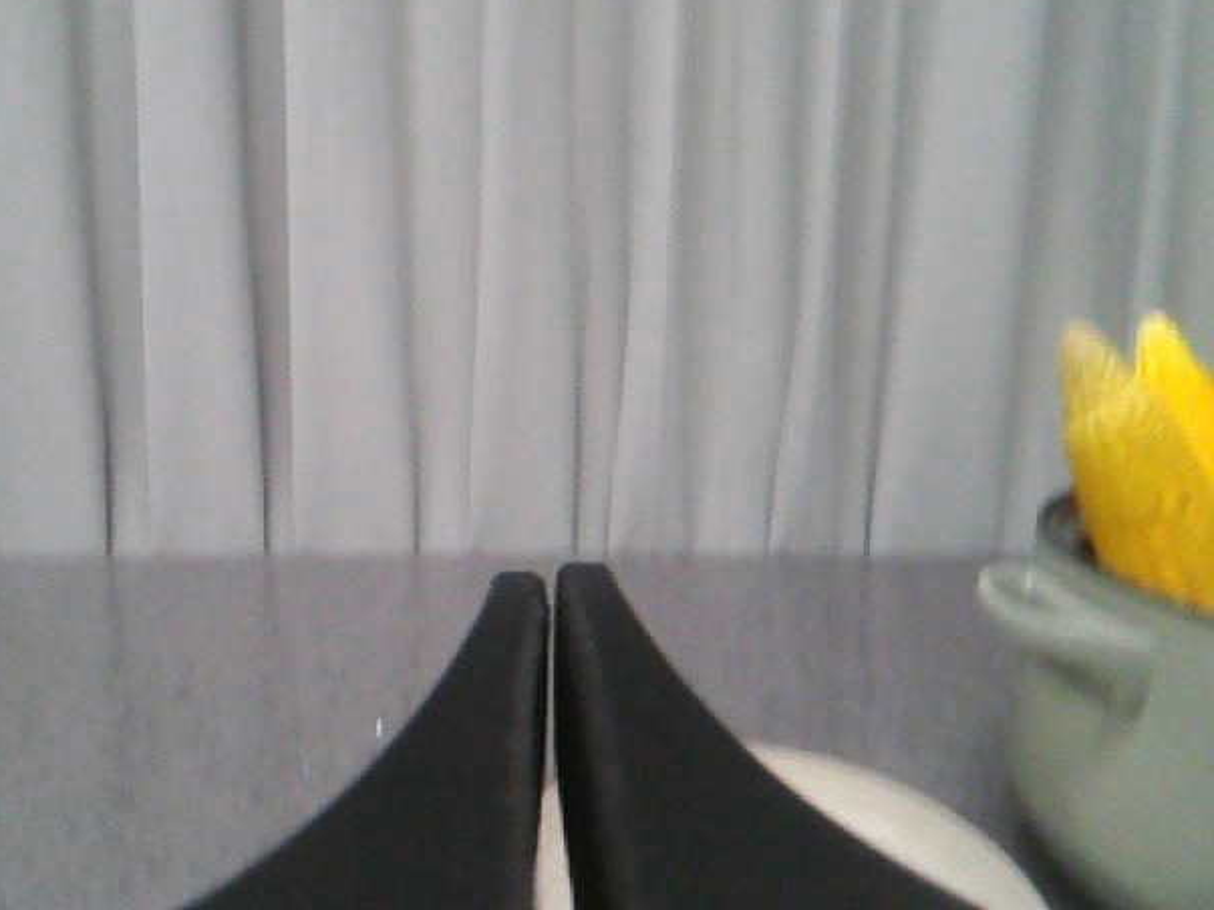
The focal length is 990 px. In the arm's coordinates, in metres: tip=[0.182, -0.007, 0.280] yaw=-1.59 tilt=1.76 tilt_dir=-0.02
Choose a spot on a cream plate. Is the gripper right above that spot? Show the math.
Cream plate: at (880, 810)
Where the gripper would land: below the image
Error right in the image ~ 0.150 m
Error up in the image ~ 0.268 m
Image right, in the arm's axes = (cos(yaw), sin(yaw)) = (cos(-1.59), sin(-1.59)) = (-0.019, -1.000)
Image up, in the arm's axes = (-sin(yaw), cos(yaw)) = (1.000, -0.019)
Move = error right * image right + error up * image up = 0.150 * (-0.019, -1.000) + 0.268 * (1.000, -0.019) = (0.265, -0.155) m
New position = tip + move = (0.182, -0.007) + (0.265, -0.155) = (0.447, -0.162) m
Distance to move = sqrt(0.265**2 + (-0.155)**2) = 0.307 m
Lined up (within 0.02 m)? 0.307 >= 0.02, so no
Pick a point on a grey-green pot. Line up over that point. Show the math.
Grey-green pot: at (1114, 717)
Where the gripper would land: below the image
Error right in the image ~ 0.210 m
Error up in the image ~ 0.215 m
Image right, in the arm's axes = (cos(yaw), sin(yaw)) = (cos(-1.59), sin(-1.59)) = (-0.019, -1.000)
Image up, in the arm's axes = (-sin(yaw), cos(yaw)) = (1.000, -0.019)
Move = error right * image right + error up * image up = 0.210 * (-0.019, -1.000) + 0.215 * (1.000, -0.019) = (0.211, -0.214) m
New position = tip + move = (0.182, -0.007) + (0.211, -0.214) = (0.393, -0.221) m
Distance to move = sqrt(0.211**2 + (-0.214)**2) = 0.301 m
Lined up before moving (within 0.02 m)? 0.301 >= 0.02, so no
